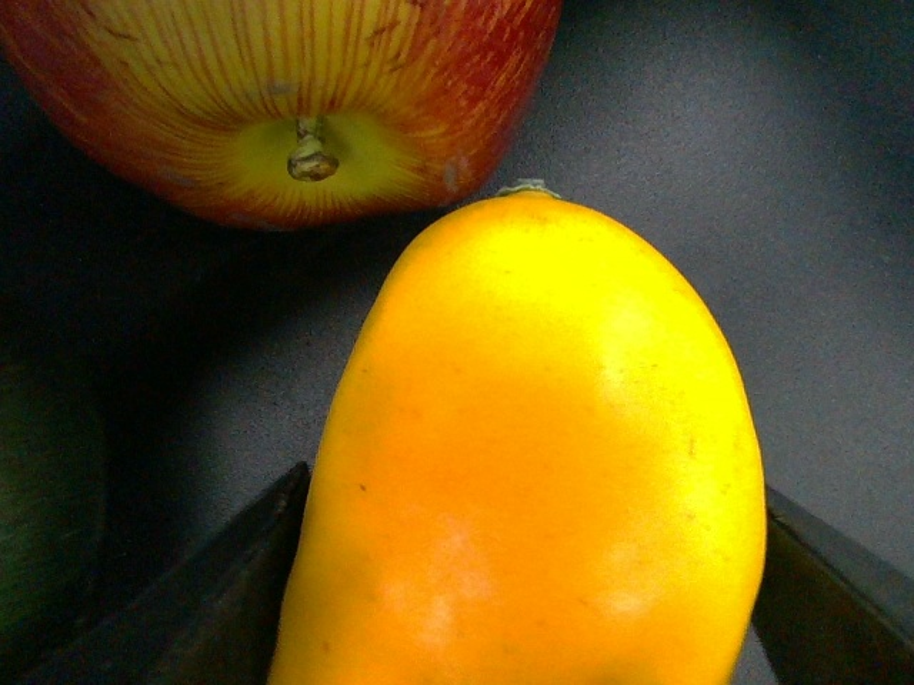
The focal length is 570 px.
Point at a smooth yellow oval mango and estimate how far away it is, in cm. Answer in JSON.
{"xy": [529, 458], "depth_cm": 6.6}
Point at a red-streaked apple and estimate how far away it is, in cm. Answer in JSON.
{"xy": [270, 100], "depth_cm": 6.2}
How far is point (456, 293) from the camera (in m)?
0.07
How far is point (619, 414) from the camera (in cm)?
6.7
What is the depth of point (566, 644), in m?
0.06
